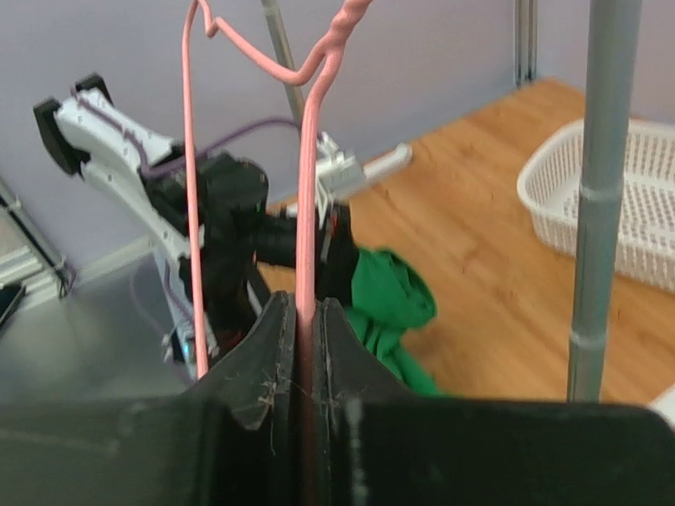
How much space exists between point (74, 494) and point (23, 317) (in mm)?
1043

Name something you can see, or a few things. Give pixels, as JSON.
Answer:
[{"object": "hanger", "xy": [306, 189]}]

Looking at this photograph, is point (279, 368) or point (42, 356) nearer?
point (279, 368)

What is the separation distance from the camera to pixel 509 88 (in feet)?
3.847

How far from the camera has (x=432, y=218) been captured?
34.68 inches

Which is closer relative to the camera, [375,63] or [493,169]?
[493,169]

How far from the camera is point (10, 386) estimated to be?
0.807m

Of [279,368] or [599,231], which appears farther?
[599,231]

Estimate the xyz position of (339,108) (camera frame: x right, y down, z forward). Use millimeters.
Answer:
(2, -277, 1023)

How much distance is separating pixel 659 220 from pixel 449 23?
1.716ft

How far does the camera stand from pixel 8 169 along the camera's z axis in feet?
2.724

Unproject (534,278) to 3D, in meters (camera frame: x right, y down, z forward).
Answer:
(0.268, 0.034, 0.751)

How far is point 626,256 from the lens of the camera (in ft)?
2.223

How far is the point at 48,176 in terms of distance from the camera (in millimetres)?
867

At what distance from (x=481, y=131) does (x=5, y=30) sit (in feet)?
2.625

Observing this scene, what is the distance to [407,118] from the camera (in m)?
1.104

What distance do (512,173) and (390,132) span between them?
0.287 meters

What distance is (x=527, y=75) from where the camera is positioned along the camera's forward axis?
3.786 ft
